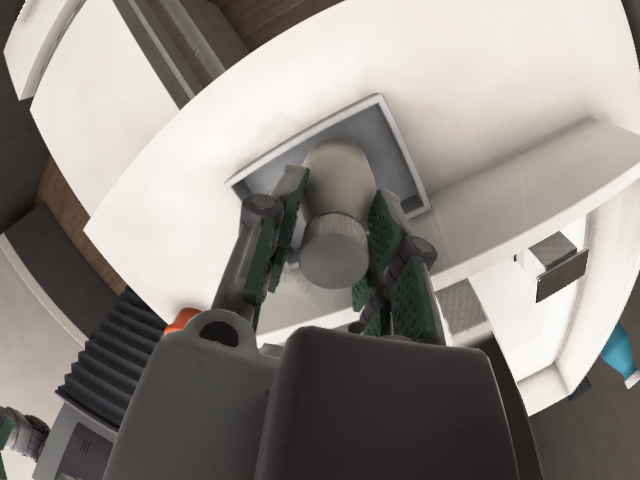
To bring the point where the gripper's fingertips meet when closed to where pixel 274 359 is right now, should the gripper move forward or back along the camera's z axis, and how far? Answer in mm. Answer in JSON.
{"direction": "back", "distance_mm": 89}

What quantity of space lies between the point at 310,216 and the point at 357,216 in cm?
2.2

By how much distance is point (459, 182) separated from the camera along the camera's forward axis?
20.4cm

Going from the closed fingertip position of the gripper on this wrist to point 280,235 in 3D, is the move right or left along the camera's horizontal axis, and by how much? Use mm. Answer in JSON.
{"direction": "left", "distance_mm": 21}

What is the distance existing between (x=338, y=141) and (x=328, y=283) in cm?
11.4

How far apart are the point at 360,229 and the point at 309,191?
0.042 metres

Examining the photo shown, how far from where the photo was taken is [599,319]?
215 millimetres

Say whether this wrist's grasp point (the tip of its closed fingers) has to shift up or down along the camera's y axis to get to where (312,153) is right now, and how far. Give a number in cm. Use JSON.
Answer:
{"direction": "up", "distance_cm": 5.4}

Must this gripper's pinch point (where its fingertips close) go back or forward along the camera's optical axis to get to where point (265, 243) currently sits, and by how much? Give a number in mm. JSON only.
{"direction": "back", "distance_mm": 60}

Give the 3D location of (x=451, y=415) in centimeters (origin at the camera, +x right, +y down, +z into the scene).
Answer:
(1.5, 2.0, 2.3)

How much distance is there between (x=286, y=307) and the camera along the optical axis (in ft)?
0.648

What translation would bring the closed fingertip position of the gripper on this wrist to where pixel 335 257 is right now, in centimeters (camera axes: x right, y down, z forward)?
(0.0, 1.0, -3.8)

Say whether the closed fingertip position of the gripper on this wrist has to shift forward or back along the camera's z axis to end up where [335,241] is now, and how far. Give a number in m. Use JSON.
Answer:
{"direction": "back", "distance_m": 0.042}

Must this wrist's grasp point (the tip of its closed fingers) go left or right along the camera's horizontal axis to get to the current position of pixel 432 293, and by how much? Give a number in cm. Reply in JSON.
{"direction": "right", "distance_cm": 3.1}

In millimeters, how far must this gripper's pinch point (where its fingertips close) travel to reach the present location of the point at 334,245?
41

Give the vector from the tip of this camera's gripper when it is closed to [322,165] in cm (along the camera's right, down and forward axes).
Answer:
(-0.4, -3.8, 0.5)

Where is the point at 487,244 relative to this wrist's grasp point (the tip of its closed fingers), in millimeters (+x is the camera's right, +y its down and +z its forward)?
(97, 6, 1)

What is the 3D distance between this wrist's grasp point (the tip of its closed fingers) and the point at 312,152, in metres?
0.067

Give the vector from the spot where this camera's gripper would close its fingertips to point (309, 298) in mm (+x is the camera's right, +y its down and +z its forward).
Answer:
(-13, 47, 56)

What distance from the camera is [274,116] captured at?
193mm
